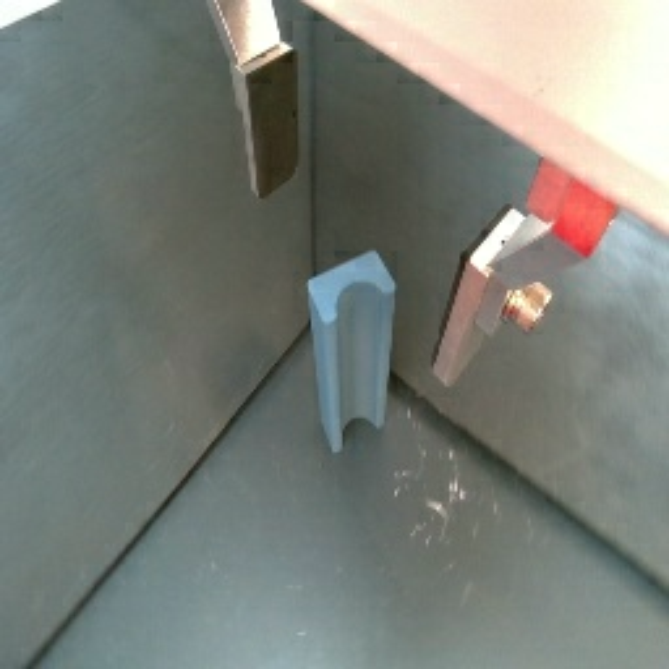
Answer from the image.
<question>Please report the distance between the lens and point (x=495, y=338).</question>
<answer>250 millimetres</answer>
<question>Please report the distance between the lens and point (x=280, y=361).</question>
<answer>304 millimetres</answer>
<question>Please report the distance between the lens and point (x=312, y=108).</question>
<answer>315 millimetres</answer>
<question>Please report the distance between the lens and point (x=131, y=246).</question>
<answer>244 millimetres</answer>
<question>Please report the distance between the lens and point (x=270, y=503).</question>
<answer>254 millimetres</answer>
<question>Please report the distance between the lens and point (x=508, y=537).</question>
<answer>236 millimetres</answer>
